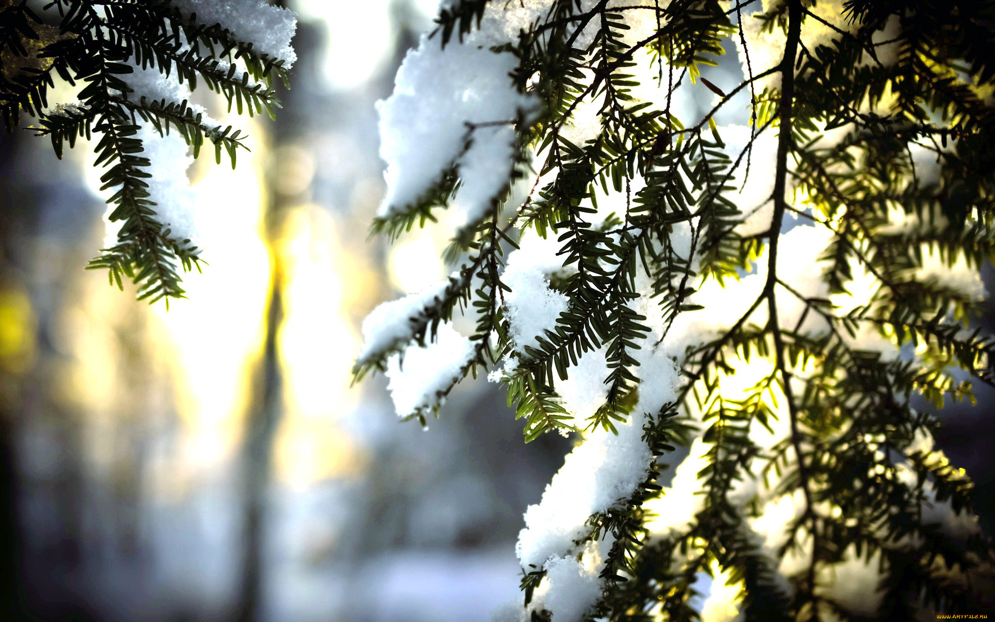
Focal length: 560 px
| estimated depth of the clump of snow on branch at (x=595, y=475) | 22.9 cm. |
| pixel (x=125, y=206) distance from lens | 21.8 cm. |
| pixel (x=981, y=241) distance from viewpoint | 29.2 cm. |
